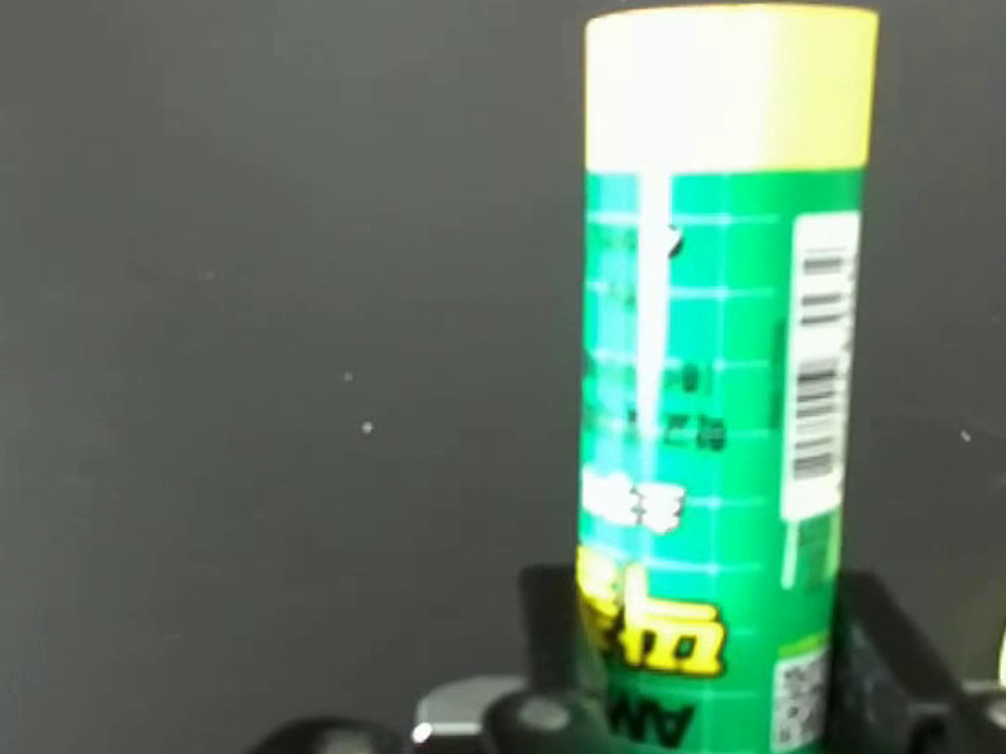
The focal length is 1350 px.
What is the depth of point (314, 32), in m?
0.323
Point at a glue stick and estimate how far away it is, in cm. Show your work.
Position in the image: (726, 395)
Endpoints: (578, 472), (845, 477)
Size in the image = √((845 - 578)² + (477 - 472)²) = 267 px
Real size ≈ 3.1 cm
Distance from the camera = focal length × real size / size in the image = 1350 × 3.1 / 267 = 15.7 cm
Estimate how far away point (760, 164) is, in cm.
14.1
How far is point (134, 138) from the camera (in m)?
0.311
